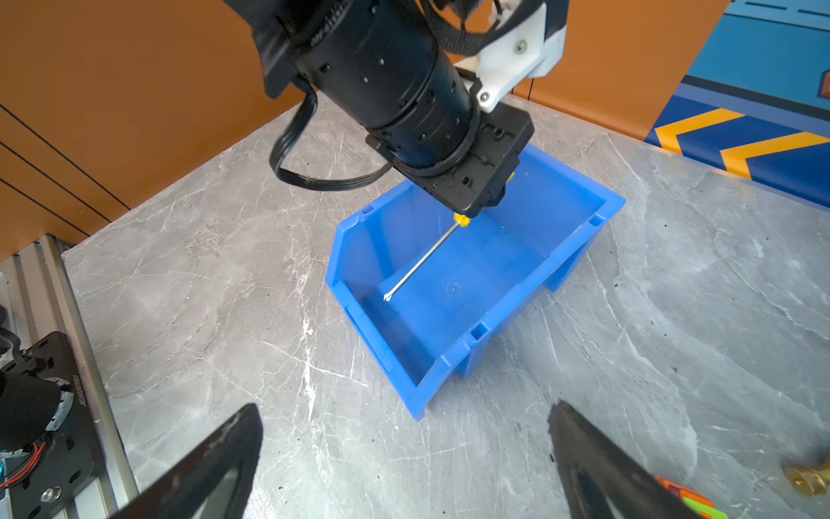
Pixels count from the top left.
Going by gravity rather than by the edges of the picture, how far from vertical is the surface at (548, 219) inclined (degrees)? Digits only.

1

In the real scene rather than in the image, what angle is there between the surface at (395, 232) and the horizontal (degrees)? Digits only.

88

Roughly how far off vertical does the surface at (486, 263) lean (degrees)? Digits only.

89

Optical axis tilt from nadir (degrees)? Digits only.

33

